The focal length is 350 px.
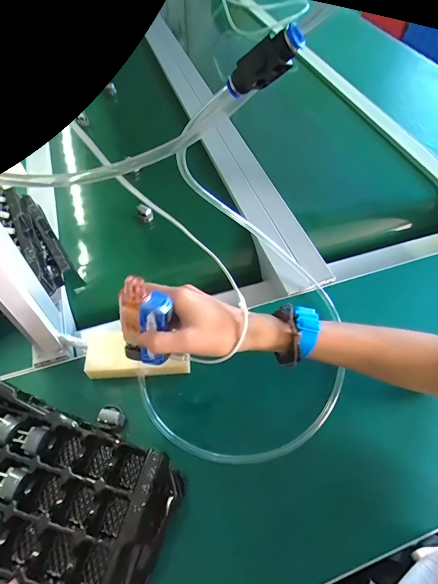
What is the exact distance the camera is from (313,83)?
2.989ft

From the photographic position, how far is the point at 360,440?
38.4cm

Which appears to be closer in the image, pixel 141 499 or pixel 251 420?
pixel 141 499

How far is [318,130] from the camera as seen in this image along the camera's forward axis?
944 millimetres

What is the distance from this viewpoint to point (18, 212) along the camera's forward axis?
485 mm

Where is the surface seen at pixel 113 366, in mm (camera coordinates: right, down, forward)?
(-123, 87, 402)

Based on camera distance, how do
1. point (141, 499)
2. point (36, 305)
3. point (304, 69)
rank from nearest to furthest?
point (141, 499) < point (36, 305) < point (304, 69)

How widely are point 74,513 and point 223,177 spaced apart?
21.59 inches

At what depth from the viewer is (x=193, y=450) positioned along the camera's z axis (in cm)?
36.9

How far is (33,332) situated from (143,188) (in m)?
0.382

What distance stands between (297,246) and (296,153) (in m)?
0.637

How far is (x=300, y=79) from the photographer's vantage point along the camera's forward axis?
958 mm

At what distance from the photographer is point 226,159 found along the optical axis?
668 millimetres

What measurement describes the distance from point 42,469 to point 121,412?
90 millimetres

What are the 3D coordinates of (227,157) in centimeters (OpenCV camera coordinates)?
(1.6, -26.1, 67.2)

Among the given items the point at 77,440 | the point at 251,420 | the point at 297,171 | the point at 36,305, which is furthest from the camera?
the point at 297,171

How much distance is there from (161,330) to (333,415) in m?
0.223

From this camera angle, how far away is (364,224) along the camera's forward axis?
819 millimetres

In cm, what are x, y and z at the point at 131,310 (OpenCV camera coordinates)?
(-8.4, 1.8, 32.9)

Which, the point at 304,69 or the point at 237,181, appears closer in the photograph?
the point at 237,181

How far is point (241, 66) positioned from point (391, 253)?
486mm

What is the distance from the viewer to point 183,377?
414mm

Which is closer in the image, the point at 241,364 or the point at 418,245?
the point at 241,364
